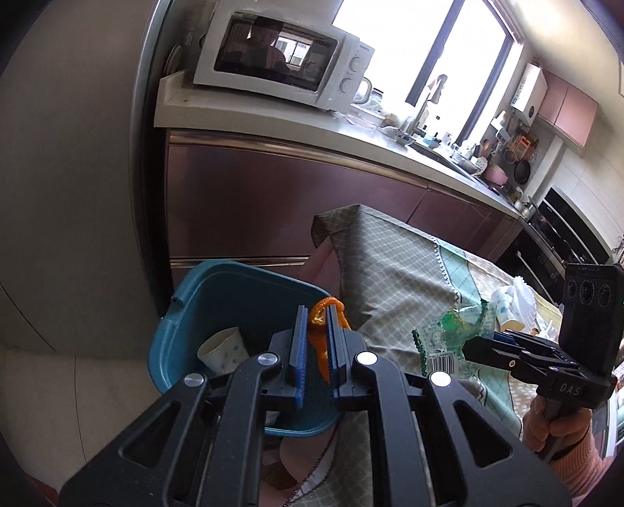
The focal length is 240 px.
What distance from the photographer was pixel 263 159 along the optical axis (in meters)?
0.428

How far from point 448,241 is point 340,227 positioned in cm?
84.1

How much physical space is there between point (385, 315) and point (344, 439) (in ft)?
0.433

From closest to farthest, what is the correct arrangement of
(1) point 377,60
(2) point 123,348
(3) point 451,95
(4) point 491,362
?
(4) point 491,362 → (2) point 123,348 → (1) point 377,60 → (3) point 451,95

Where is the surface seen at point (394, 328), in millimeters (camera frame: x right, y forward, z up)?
(83, 230, -80)

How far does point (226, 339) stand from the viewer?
315 mm

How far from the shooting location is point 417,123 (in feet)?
3.423

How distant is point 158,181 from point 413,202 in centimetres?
69.3

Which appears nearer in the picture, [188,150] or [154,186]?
[188,150]

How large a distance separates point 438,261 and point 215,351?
379 millimetres

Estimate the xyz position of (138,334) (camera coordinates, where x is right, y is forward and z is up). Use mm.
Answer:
(-494, 509, -232)

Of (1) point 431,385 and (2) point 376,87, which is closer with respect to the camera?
(1) point 431,385

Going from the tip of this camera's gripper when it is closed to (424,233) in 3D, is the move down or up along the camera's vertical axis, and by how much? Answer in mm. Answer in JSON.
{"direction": "up", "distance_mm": 69}

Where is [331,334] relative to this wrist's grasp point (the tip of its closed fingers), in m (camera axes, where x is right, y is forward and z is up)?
(0.007, -0.032, -0.001)

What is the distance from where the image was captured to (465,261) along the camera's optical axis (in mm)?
419

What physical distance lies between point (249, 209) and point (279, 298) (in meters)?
0.268

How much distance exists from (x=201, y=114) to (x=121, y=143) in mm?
142

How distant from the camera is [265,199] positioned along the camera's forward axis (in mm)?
497

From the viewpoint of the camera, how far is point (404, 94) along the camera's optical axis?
43.19 inches

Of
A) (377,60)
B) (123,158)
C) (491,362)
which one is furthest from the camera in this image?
(377,60)

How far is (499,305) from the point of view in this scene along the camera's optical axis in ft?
1.032

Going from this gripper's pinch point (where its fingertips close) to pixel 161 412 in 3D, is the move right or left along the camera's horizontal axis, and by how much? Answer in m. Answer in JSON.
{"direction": "left", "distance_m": 0.046}

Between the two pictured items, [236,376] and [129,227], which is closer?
[236,376]

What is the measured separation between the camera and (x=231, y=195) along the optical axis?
0.460 m

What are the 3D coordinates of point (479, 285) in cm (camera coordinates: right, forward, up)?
(31.8, 38.1, -6.6)

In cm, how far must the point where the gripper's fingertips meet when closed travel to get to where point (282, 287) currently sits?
16.6

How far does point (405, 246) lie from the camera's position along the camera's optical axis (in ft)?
1.200
